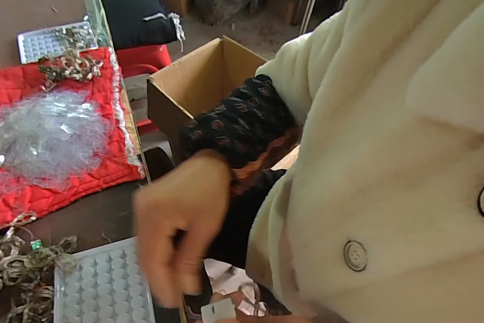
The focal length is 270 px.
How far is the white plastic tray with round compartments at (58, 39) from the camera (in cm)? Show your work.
Opposite edges: (18, 50), (94, 33)
True span ~ 14.6 cm
Apparent span = sqrt((94 - 18)**2 + (50 - 33)**2) = 78 px
Depth = focal length * true span / apparent span = 270 * 14.6 / 78 = 50.5 cm
